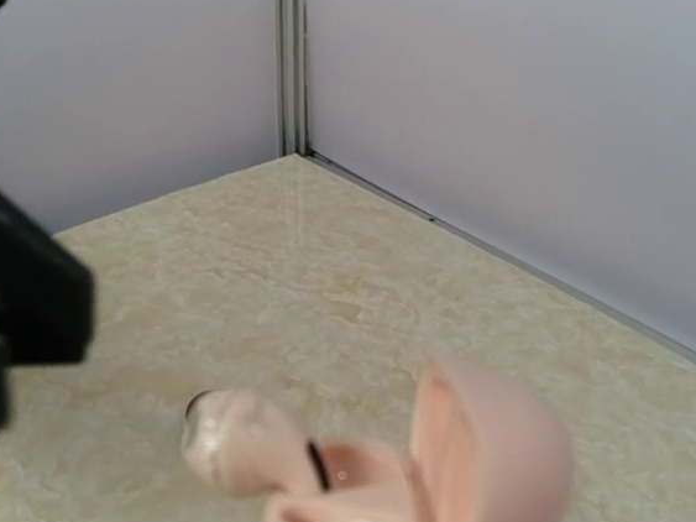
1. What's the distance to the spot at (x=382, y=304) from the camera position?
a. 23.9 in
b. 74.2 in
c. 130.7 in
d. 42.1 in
a.
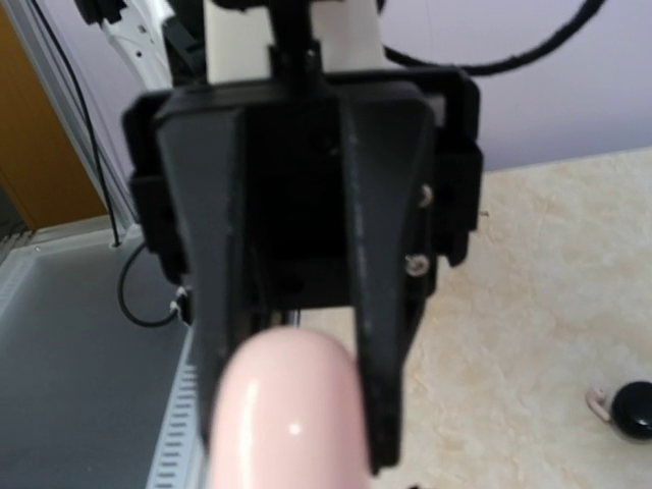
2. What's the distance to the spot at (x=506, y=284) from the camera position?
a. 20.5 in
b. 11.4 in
a.
